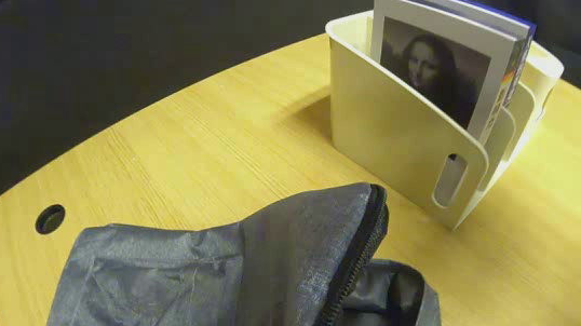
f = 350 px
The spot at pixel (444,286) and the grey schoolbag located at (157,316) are two hundred ninety-four millimetres apart.
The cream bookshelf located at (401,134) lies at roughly three hundred sixty-five millimetres from the camera.
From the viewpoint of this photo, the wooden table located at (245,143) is five hundred one millimetres away.
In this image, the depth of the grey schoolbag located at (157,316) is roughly two hundred sixty-eight millimetres.
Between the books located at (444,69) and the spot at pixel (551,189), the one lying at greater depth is the spot at pixel (551,189).
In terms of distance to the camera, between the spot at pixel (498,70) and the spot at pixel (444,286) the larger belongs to the spot at pixel (444,286).
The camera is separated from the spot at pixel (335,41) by three hundred sixty-one millimetres.
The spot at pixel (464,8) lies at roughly three hundred twenty-one millimetres from the camera.
